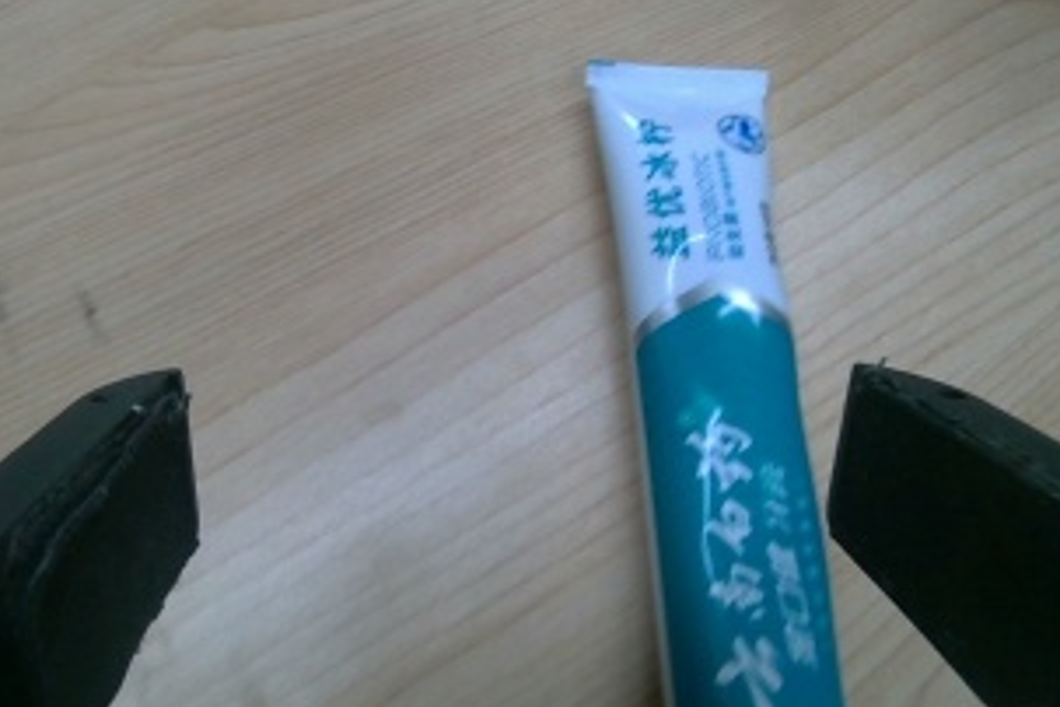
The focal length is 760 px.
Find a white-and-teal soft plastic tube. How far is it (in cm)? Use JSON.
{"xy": [757, 701], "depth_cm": 13.2}
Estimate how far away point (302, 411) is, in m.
0.179
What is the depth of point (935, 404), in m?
0.082
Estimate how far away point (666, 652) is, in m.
0.145
